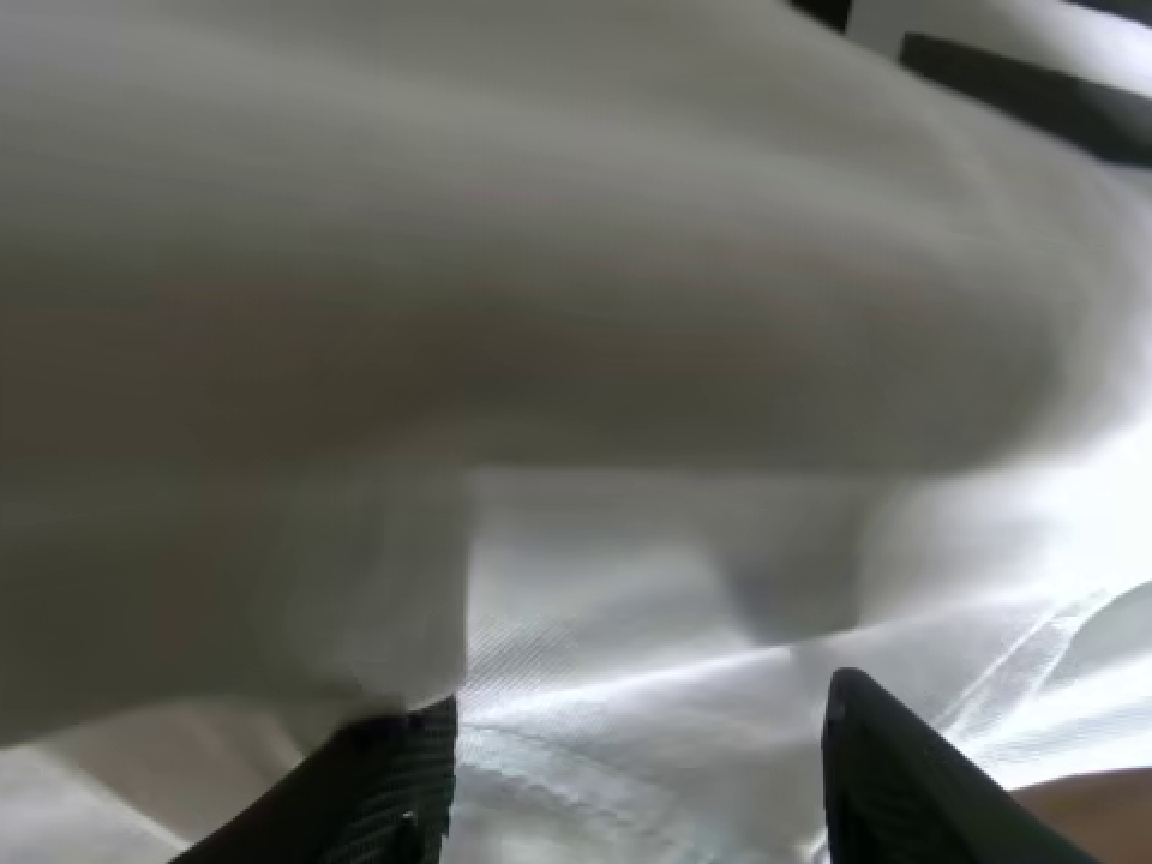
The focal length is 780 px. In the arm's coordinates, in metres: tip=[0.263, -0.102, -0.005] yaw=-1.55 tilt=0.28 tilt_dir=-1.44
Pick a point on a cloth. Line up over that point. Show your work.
Cloth: pixel (572, 325)
Spot straight below the gripper: (593, 644)
Offset right in the picture ≈ -0.002 m
Offset up in the picture ≈ 0.045 m
Picture right, in the arm's axes = (cos(yaw), sin(yaw)) = (cos(-1.55), sin(-1.55)) = (0.021, -1.000)
Picture up, in the arm's axes = (-sin(yaw), cos(yaw)) = (1.000, 0.021)
Move = offset right × picture right + offset up × picture up = -0.002 × (0.021, -1.000) + 0.045 × (1.000, 0.021) = (0.045, 0.003) m
Target = tip + move = (0.263, -0.102) + (0.045, 0.003) = (0.308, -0.099) m
Distance to move = √(0.045² + 0.003²) = 0.045 m
Lined up already (within 0.02 m)? 0.045 ≥ 0.02, so no
